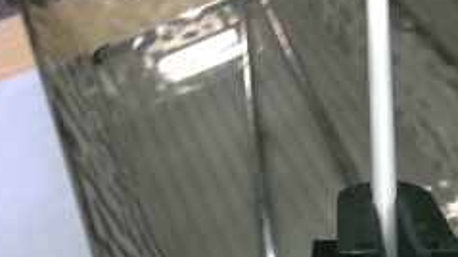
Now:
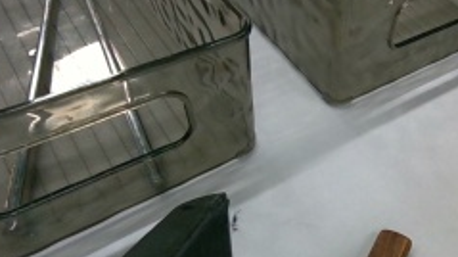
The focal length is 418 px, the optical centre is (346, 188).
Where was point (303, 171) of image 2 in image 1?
out of view
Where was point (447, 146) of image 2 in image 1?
out of view
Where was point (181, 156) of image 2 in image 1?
out of view
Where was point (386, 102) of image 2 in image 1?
out of view
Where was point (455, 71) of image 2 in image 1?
out of view
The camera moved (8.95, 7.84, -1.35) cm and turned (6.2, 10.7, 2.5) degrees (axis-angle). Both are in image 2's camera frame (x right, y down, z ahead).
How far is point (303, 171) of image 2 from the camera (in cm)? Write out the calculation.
In image 1: out of view, so can't triangulate
Depth: about 22.3 cm
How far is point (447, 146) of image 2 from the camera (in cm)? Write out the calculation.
In image 1: out of view, so can't triangulate
Depth: about 24.3 cm
